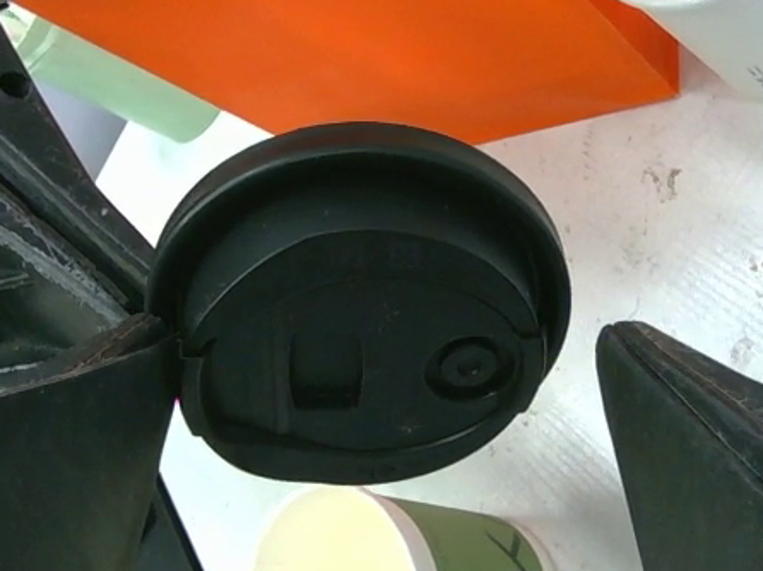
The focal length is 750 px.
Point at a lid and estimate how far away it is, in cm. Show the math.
Location: (360, 291)
Edge pixels: (181, 363), (556, 234)
Apparent size = √((556 - 181)² + (363 - 234)²) = 397 px
Real size ≈ 7.3 cm
Distance from the camera = focal length · real size / apparent size = 750 · 7.3 / 397 = 13.8 cm
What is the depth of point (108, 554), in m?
0.11
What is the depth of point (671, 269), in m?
0.32
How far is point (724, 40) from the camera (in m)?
0.25
